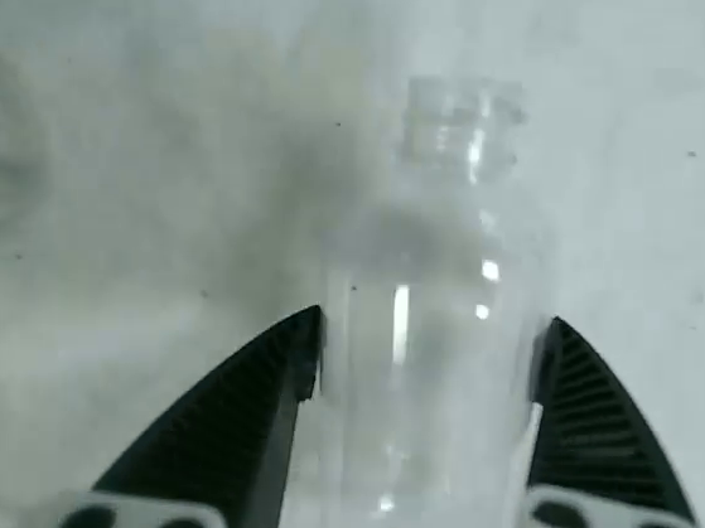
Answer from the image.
<question>What distance separates the point at <609, 328> from the camera (mm)? Answer in JSON.</question>
<answer>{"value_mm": 157}</answer>
<question>Estimate, in the real 3D scene, the distance from the point at <140, 180> to the point at <160, 90>. Report lengths in mm. Answer in JSON.</question>
<answer>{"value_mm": 21}</answer>
<question>Depth reading at the point at <140, 180> (mm)? Answer in JSON.</question>
<answer>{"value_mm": 132}</answer>
